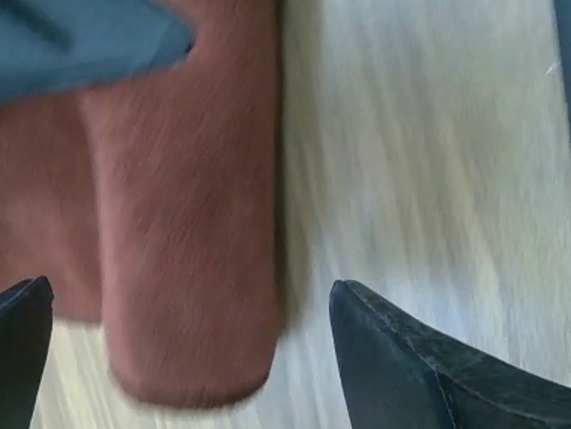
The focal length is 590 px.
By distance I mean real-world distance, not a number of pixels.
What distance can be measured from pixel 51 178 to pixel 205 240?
100 millimetres

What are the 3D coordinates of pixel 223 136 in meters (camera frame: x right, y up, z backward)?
(-0.019, 0.023, -0.176)

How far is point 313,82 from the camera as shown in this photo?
0.646 feet

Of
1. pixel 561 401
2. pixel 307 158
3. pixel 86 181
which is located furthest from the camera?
pixel 86 181

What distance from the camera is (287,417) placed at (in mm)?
227

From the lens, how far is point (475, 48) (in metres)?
0.179

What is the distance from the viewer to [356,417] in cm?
12.8

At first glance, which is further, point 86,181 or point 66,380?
point 66,380

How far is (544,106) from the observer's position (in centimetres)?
17.7

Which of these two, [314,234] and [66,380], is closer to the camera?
[314,234]

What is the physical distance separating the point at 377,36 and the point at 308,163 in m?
0.046

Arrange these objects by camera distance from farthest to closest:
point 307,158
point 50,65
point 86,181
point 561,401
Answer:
1. point 86,181
2. point 307,158
3. point 50,65
4. point 561,401

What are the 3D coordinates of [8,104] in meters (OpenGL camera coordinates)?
(-0.119, 0.047, -0.240)

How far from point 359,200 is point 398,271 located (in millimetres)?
27

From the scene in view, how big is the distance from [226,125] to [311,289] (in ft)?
0.229

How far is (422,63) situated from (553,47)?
0.114ft

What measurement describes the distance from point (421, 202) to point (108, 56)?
106 millimetres

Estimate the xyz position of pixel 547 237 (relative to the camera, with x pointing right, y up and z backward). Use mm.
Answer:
(77, -7, -184)

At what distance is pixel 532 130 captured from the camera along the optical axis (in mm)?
179

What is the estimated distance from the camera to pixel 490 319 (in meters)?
0.194

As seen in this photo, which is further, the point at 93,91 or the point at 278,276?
the point at 278,276

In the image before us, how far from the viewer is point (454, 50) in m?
0.181

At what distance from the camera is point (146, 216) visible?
0.570 ft
